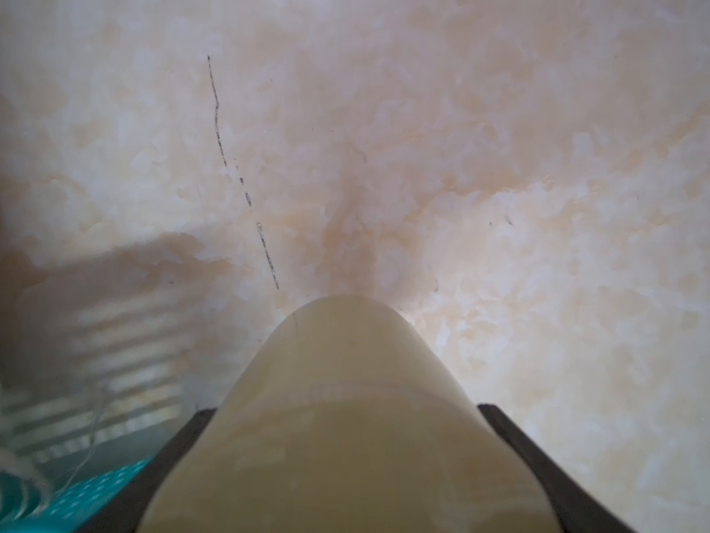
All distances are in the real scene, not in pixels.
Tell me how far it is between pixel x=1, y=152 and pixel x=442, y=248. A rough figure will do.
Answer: About 30 centimeters.
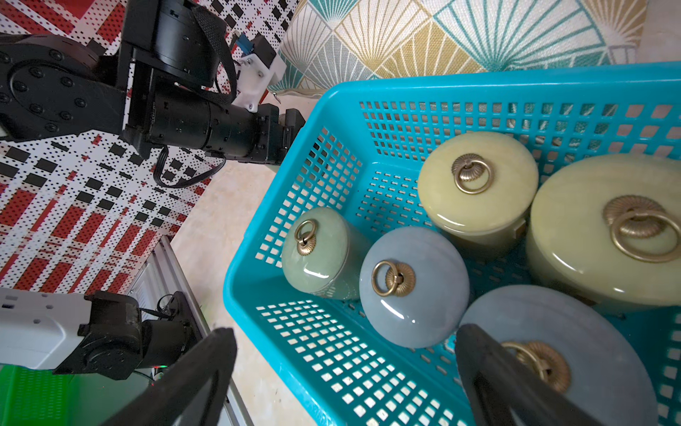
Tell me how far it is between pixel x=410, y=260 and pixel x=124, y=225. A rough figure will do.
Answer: About 69 centimeters.
